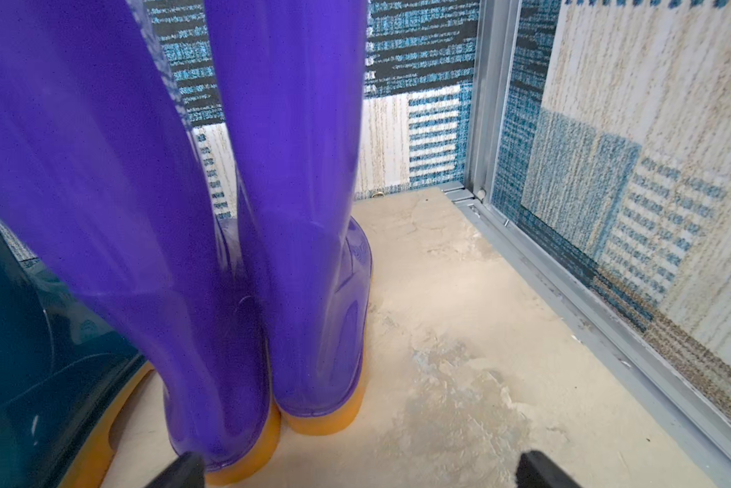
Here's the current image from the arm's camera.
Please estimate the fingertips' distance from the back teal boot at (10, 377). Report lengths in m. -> 0.195m
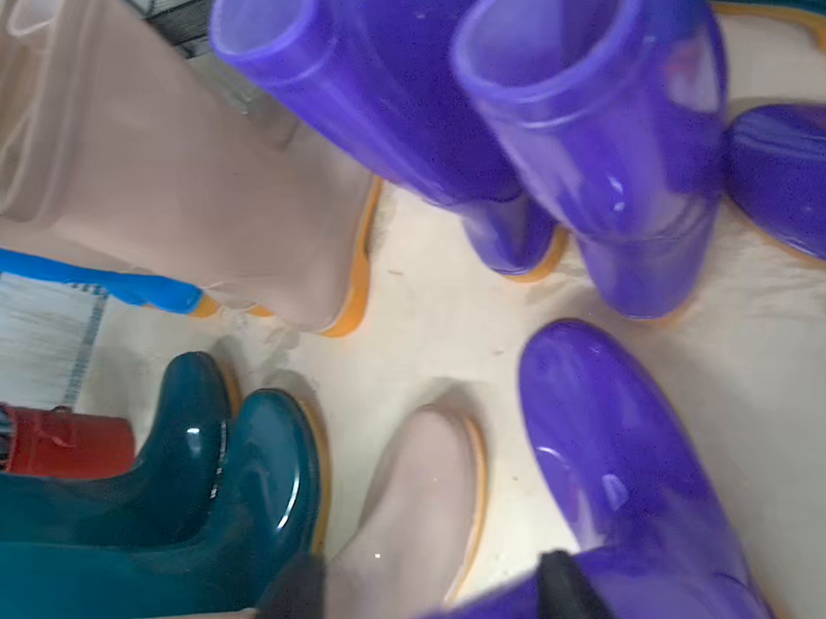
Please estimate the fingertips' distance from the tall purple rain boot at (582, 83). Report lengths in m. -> 0.099m
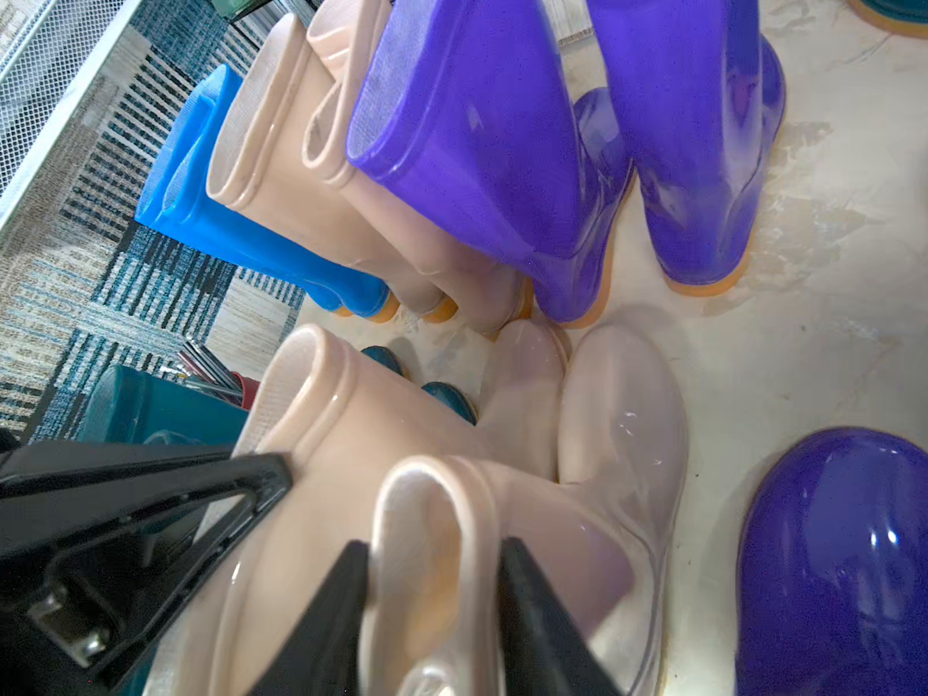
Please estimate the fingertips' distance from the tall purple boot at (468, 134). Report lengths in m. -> 0.186m
